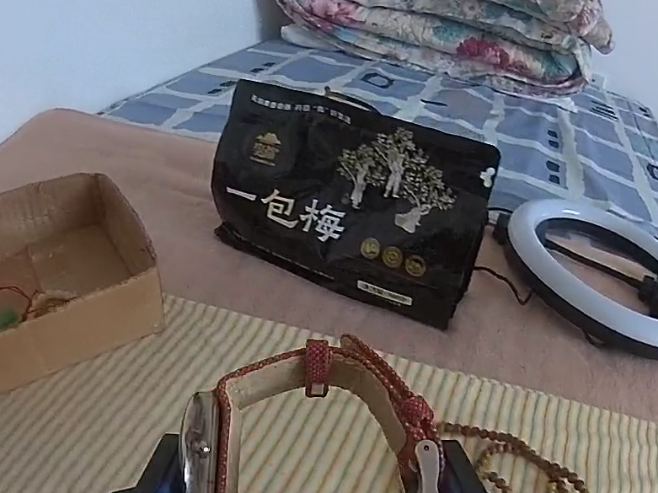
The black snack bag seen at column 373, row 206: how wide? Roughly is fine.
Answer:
I'd estimate 0.15 m.
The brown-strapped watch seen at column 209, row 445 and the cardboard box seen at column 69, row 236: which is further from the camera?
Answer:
Farther: the cardboard box
